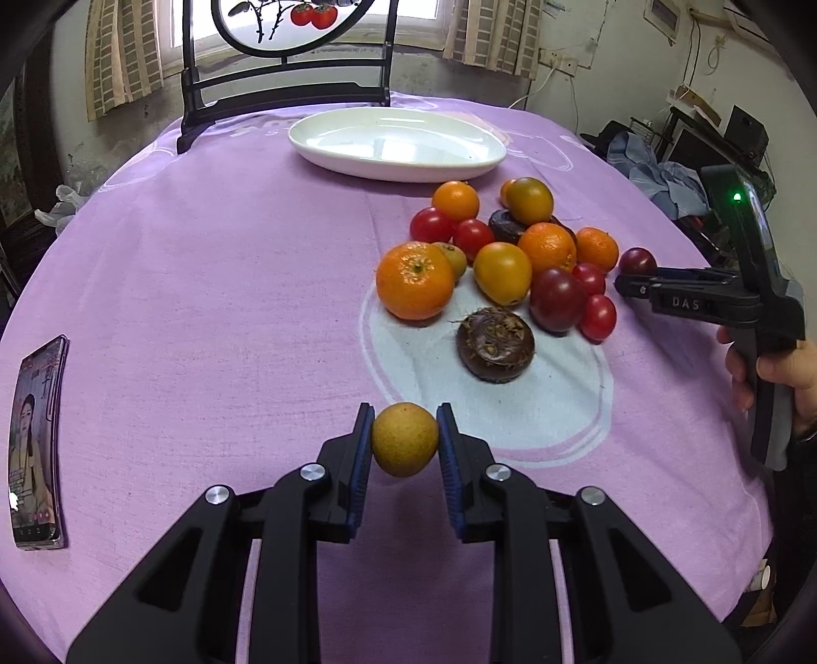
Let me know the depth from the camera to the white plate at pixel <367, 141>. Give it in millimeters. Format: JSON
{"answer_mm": 336}
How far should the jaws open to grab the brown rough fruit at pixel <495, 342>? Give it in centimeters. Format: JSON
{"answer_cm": 4.0}
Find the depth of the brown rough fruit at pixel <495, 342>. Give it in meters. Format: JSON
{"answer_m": 0.153}
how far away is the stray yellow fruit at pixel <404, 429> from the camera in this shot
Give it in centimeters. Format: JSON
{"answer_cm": 10.1}
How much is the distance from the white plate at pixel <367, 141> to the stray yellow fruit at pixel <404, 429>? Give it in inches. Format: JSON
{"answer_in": 14.3}
